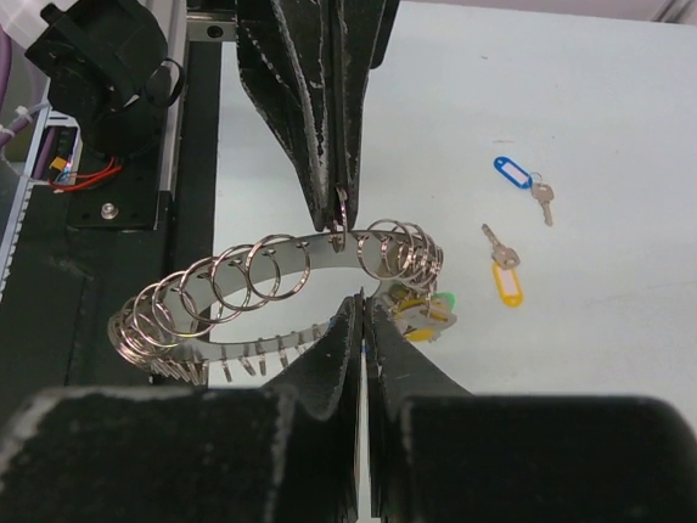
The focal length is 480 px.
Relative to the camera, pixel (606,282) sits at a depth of 46.0 centimeters.
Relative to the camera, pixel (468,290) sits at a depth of 43.9 centimeters.
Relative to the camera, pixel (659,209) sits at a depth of 51.1 centimeters.
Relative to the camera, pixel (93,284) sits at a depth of 39.8 centimeters.
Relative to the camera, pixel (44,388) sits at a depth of 35.8 centimeters.
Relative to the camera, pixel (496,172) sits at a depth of 50.8 centimeters.
